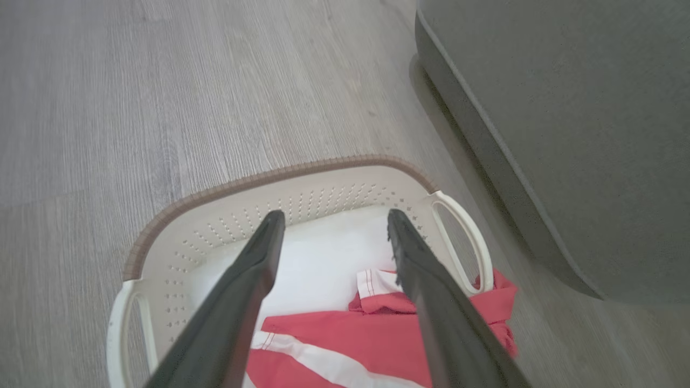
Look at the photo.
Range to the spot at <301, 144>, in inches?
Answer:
17.2
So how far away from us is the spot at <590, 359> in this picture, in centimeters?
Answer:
40.1
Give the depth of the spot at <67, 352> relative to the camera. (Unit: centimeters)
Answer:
28.1
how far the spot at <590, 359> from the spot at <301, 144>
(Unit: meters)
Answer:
0.591
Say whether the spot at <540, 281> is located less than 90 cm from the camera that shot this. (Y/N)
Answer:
Y
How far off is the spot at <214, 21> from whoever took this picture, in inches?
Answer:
19.5
